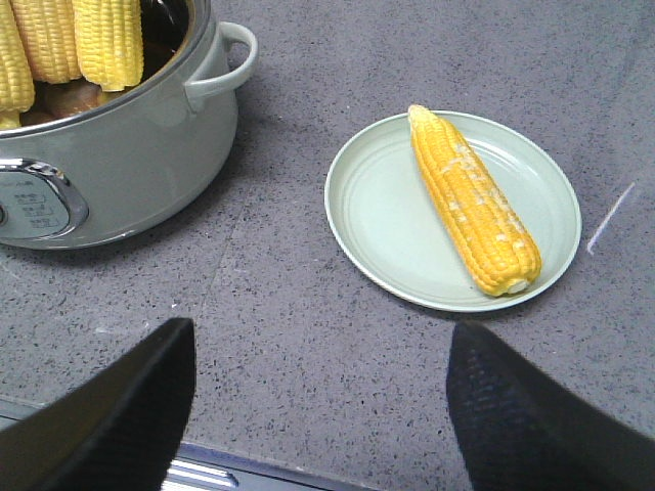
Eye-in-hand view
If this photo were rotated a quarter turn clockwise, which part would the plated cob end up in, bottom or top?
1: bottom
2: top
1: bottom

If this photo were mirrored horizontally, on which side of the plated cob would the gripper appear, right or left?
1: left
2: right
2: right

